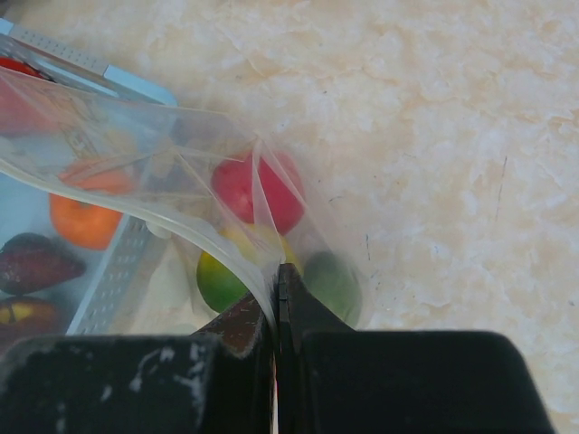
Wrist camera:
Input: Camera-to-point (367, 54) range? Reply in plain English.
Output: Looks like 36 centimeters.
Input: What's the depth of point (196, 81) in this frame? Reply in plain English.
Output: Maybe 35 centimeters.
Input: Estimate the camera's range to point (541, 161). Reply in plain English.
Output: Estimated at 35 centimeters.
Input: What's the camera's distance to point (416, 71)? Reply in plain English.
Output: It's about 36 centimeters away.
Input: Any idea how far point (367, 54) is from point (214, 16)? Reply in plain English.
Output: Around 16 centimeters.
